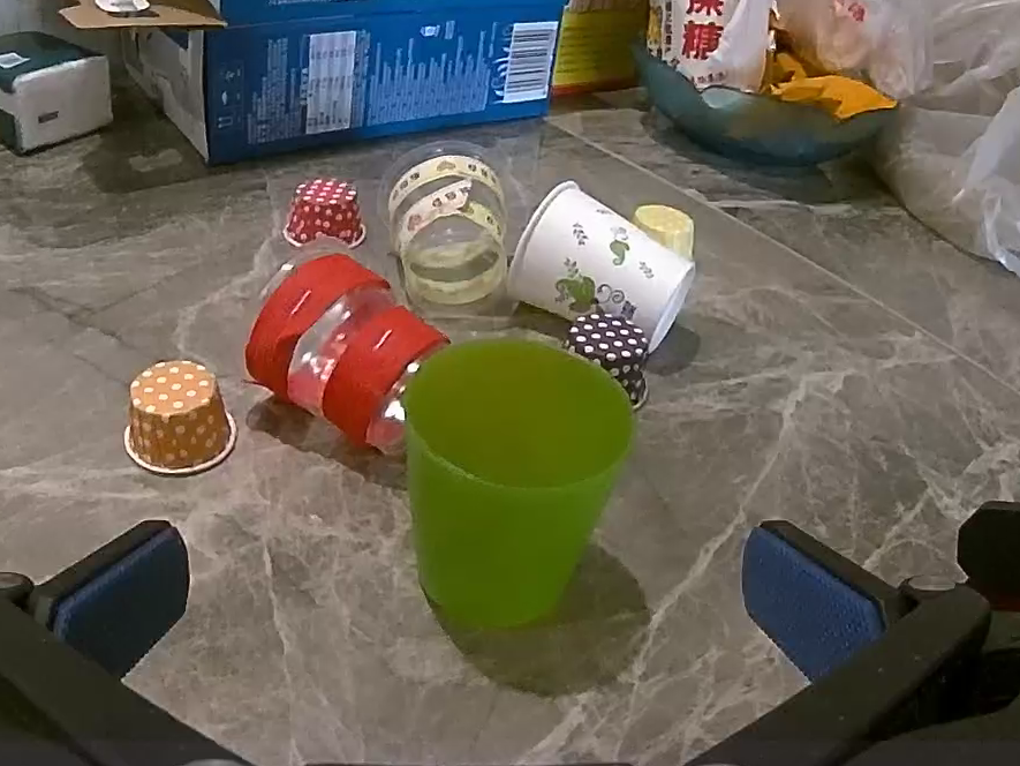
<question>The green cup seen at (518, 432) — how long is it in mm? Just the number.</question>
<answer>99</answer>
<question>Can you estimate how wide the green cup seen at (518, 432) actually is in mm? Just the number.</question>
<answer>61</answer>
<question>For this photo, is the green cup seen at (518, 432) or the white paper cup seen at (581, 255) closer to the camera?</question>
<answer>green cup</answer>
